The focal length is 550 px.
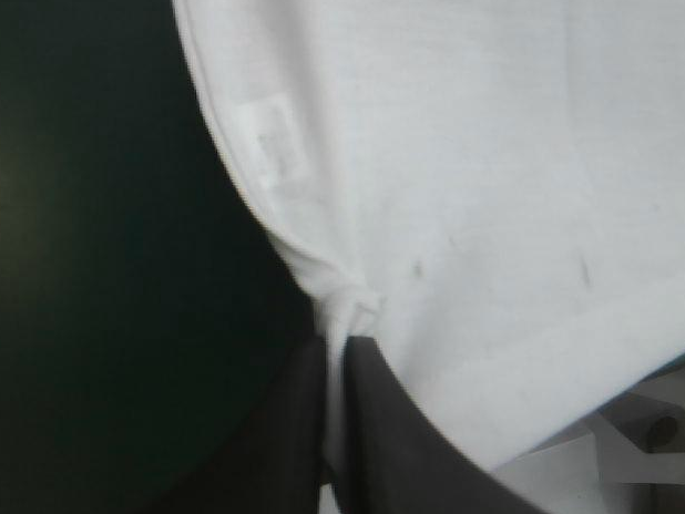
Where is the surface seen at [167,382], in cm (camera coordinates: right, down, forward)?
(-5.1, 3.7, 16.2)

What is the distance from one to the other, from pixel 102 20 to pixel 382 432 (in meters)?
0.115

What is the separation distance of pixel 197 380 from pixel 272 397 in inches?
3.17

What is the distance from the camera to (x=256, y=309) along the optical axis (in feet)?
0.528

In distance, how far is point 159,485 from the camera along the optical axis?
0.170m

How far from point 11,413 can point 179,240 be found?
68 millimetres

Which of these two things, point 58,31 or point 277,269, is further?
point 277,269

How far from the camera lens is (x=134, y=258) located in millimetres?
149

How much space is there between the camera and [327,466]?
107mm

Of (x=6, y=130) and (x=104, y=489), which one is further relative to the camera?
(x=104, y=489)

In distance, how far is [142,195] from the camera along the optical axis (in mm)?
145

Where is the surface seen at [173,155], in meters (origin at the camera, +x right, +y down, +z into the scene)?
(-0.045, -0.027, 0.143)

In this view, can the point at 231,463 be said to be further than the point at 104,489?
No

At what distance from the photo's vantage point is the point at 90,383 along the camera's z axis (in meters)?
0.157

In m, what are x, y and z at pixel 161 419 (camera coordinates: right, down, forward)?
(-0.054, 0.048, 0.165)

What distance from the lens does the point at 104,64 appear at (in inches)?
5.24

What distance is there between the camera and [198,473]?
7.0 cm

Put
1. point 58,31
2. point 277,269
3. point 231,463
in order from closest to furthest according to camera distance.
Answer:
1. point 231,463
2. point 58,31
3. point 277,269

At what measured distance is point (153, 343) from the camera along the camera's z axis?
15.8 cm

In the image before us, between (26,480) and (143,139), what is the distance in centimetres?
10.5

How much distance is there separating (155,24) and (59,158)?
0.042m

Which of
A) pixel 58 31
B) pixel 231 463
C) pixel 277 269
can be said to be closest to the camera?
pixel 231 463

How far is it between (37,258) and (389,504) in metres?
0.121
